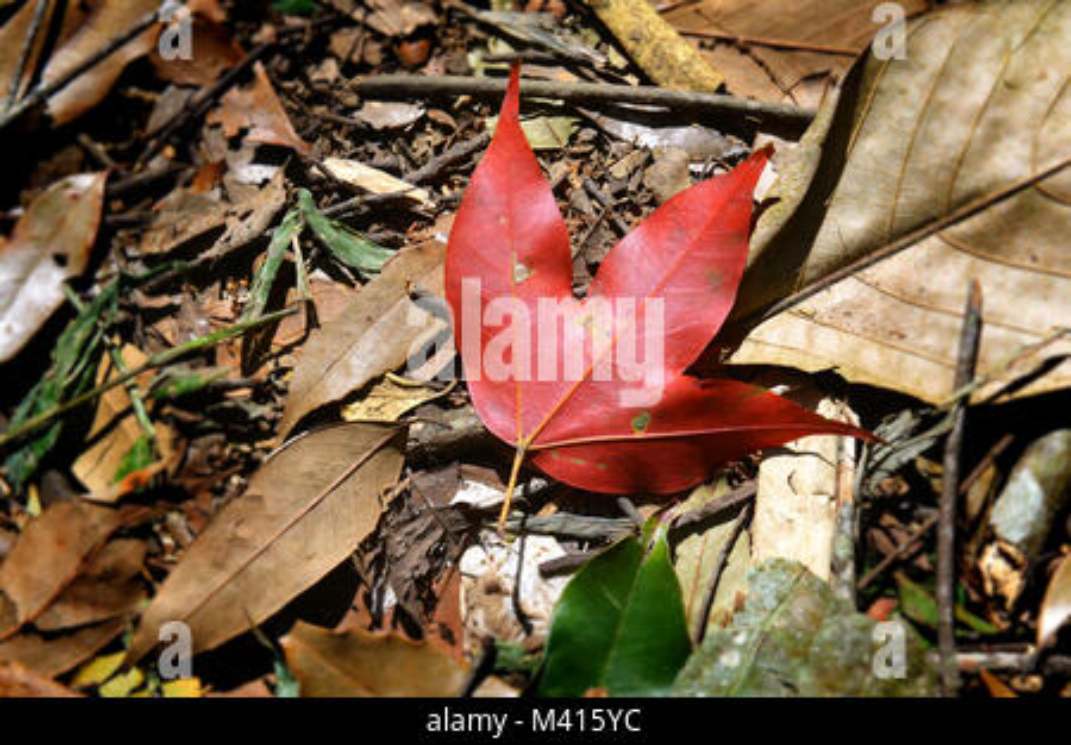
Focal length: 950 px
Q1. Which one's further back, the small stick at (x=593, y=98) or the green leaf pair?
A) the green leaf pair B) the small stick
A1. B

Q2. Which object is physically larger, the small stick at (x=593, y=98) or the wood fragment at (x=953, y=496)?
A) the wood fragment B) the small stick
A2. B

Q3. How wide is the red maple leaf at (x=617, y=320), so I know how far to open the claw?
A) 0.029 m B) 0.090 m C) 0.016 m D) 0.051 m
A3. B

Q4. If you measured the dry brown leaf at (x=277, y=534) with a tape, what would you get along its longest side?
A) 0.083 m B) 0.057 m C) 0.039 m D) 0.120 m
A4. A

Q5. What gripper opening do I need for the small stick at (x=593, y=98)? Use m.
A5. 0.005 m

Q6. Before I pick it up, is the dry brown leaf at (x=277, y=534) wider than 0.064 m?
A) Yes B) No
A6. B

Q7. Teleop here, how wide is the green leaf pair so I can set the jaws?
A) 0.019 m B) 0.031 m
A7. B

